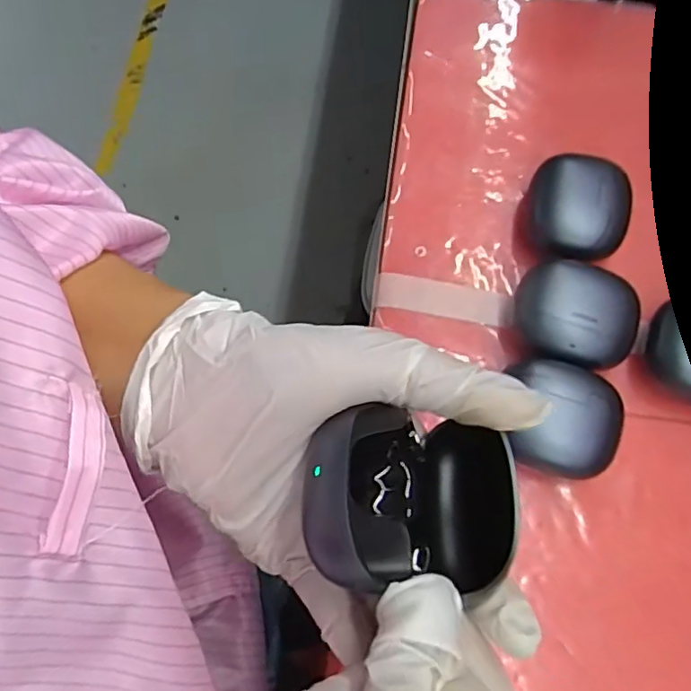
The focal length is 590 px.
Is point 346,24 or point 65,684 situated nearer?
point 65,684

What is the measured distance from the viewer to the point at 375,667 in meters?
0.146

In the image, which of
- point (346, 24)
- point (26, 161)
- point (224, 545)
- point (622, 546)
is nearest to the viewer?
point (26, 161)

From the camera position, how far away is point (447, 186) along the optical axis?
0.333m

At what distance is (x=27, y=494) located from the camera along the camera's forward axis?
0.154 m

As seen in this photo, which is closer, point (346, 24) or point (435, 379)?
point (435, 379)

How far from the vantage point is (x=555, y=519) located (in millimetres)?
269

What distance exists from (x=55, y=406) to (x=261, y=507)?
7.3 centimetres

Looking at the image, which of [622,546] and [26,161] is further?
[622,546]

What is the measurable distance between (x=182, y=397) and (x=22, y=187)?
113 mm

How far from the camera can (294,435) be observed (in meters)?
0.183

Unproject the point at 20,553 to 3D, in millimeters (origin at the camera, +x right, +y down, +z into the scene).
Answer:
(-81, 52, 147)

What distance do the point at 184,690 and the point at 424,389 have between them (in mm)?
118

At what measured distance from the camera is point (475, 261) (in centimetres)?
31.2

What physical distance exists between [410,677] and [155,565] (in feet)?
0.263

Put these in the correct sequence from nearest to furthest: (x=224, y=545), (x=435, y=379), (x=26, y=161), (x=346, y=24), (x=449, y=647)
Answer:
(x=449, y=647)
(x=435, y=379)
(x=26, y=161)
(x=224, y=545)
(x=346, y=24)

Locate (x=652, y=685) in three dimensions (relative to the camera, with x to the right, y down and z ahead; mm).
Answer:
(130, 143, 249)

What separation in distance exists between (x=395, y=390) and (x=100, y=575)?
99mm

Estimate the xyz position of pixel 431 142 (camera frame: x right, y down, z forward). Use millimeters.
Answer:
(50, -119, 346)

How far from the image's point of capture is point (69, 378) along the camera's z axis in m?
0.161

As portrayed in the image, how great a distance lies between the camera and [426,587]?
0.155 meters

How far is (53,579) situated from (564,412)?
7.96 inches

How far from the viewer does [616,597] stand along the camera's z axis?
10.18 inches
